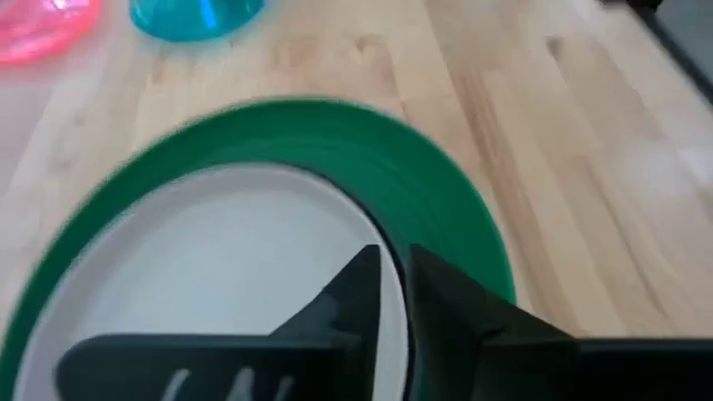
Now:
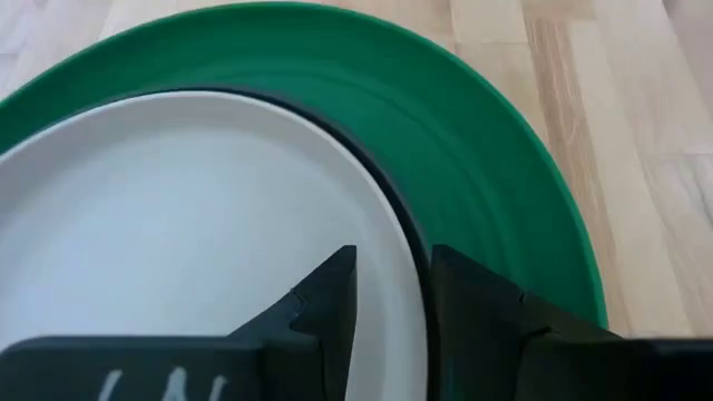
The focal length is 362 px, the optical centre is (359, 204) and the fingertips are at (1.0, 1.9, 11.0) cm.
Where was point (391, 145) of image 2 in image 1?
[363, 185]
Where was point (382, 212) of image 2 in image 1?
[368, 230]
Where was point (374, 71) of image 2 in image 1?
[343, 137]
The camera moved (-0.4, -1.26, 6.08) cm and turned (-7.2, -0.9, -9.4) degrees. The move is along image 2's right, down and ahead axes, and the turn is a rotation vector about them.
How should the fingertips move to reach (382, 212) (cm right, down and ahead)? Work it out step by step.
In image 1: (368, 230)
Lens distortion: small
Without the rotation = (368, 230) rotated by (7.2, 0.9, 9.4) degrees = (373, 186)
Disparity in y = 186 − 212 = -26 px
Pixels from centre = 186 − 204 = -18 px
Depth = (focal length × move down − pixels from centre × move ahead) / disparity = (362 × (-1.26) − (-18) × 6.08) / (-26) = (-456.12 − (-109.44)) / (-26) = -346.68 / (-26) = 13.3 cm
Right of the camera = (x − centre x) × depth / focal length = (382 − 359) × 13.3 / 362 = 0.8 cm
Down from the camera = (y − centre y) × depth / focal length = (212 − 204) × 13.3 / 362 = 0.3 cm
Offset = (right, down, depth) − fingertips = (0.8, 0.3, 13.3) − (1.0, 1.9, 11.0) = (-0.2, -1.6, 2.3) cm
Would closing now pinch that exact spot? no
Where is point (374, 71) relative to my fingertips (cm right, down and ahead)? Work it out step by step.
In image 1: (343, 137)
Lens distortion: small, but the parallax is too slight for a reliable depth
Depth ≈ 16.0 cm
Right of the camera = (x − centre x) × depth / focal length = (374 − 359) × 16.0 / 362 = 0.7 cm
Down from the camera = (y − centre y) × depth / focal length = (71 − 204) × 16.0 / 362 = -5.9 cm
Offset = (right, down, depth) − fingertips = (0.7, -5.9, 16.0) − (1.0, 1.9, 11.0) = (-0.3, -7.8, 5.0) cm
Would closing now pinch that exact spot? no
